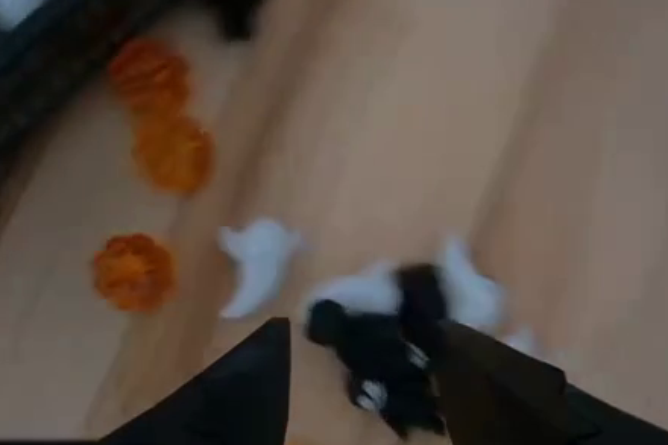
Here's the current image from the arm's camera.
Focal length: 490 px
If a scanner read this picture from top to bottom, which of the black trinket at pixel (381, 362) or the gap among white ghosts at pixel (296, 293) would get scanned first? the gap among white ghosts
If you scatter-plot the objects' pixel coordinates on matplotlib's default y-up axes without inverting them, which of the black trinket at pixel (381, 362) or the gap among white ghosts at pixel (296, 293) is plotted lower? the gap among white ghosts
